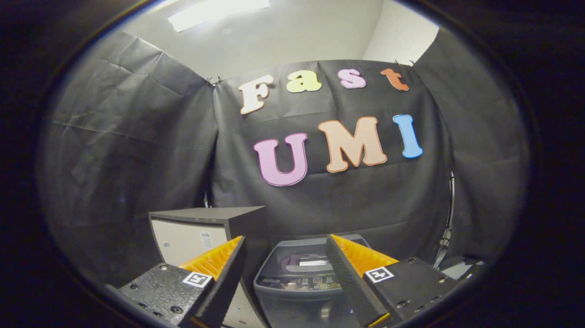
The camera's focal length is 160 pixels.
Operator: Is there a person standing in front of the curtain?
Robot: No, there is nobody in view.
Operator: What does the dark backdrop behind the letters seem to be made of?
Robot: Black fabric
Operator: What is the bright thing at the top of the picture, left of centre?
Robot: A ceiling light
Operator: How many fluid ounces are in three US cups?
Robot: Three US cups equal 24 US fluid ounces.
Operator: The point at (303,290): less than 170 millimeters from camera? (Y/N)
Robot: N.
